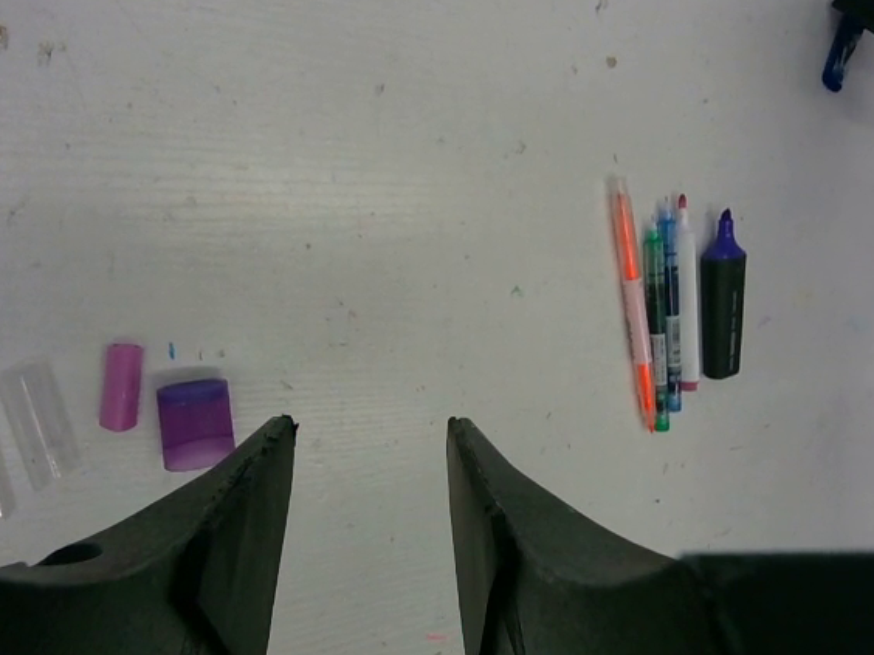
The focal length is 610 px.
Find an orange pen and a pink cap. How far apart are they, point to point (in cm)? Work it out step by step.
Orange pen: pixel (631, 282), depth: about 32.0 cm
Pink cap: pixel (121, 375), depth: about 21.6 cm
Difference across the image: about 22.5 cm
Depth difference = 32.0 - 21.6 = 10.4 cm
Distance = sqrt(difference across the image^2 + depth difference^2) = sqrt(22.5^2 + 10.4^2) = 24.8 cm
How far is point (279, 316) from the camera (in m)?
0.246
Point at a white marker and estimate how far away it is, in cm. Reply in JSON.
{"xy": [687, 239], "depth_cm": 33.1}
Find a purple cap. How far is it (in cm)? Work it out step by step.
Position in the image: (194, 409)
Edges: (161, 429), (230, 420)
Size in pixels = sqrt((230 - 161)^2 + (429 - 420)^2) = 70 px
Actual size: about 2.5 cm
Depth = focal length * actual size / size in pixels = 610 * 2.5 / 70 = 21.8 cm
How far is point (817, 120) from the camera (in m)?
0.379
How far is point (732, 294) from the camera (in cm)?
34.5
